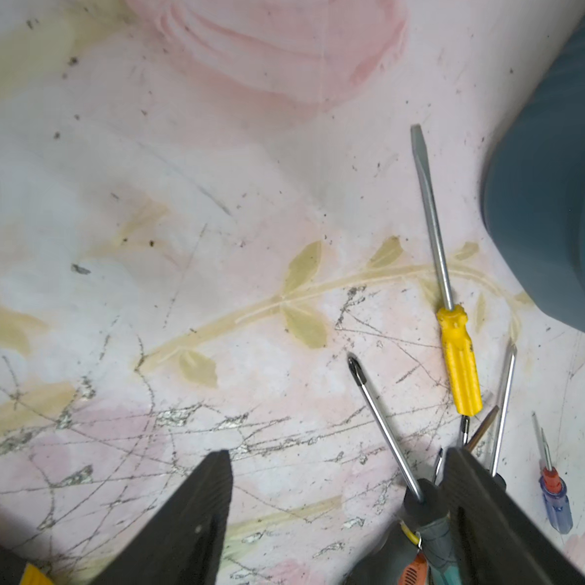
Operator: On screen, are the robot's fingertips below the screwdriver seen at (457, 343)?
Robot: yes
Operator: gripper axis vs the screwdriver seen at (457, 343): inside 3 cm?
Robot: no
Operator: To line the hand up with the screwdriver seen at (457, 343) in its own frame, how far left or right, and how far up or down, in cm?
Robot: right 6.8 cm, then down 2.6 cm
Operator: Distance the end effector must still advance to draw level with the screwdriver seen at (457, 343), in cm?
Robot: roughly 9.1 cm
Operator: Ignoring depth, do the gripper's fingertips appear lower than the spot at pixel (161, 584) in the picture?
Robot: no
